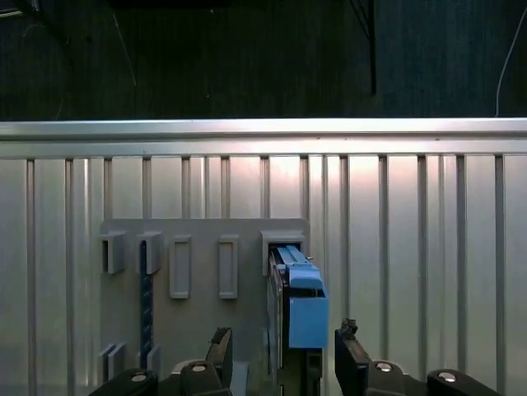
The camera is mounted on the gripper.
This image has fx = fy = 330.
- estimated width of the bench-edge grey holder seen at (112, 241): 20 mm
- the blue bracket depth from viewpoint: 172 mm
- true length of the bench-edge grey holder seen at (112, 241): 38 mm
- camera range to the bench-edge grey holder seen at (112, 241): 297 mm
